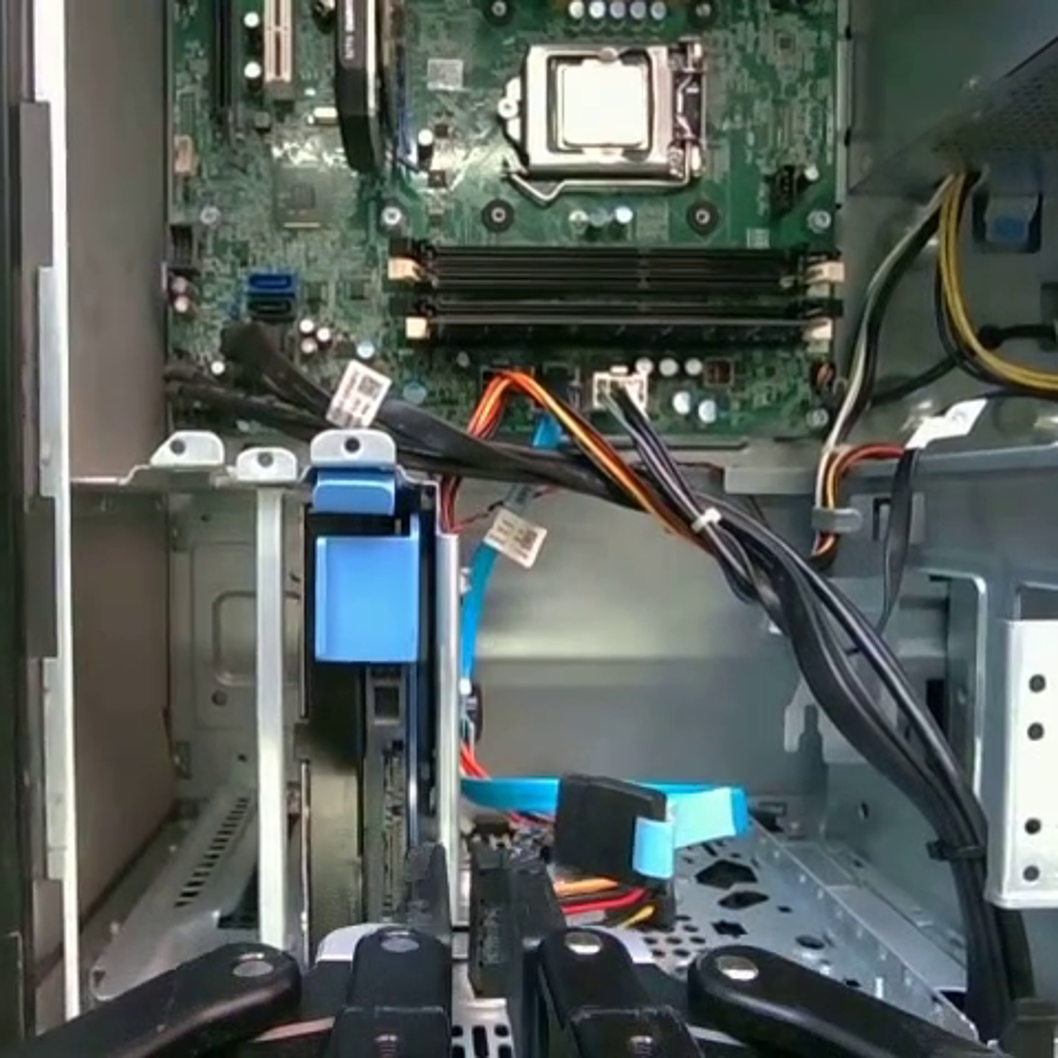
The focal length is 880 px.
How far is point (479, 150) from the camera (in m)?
0.318
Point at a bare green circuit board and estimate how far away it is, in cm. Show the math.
Location: (263, 188)
Endpoints: (170, 220), (836, 220)
Apparent span = 836 − 170 = 666 px
True span ≈ 24.4 cm
Depth = focal length × true span ÷ apparent span = 880 × 24.4 ÷ 666 = 32.2 cm
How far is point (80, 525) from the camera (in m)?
0.239
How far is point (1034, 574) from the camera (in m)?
0.218
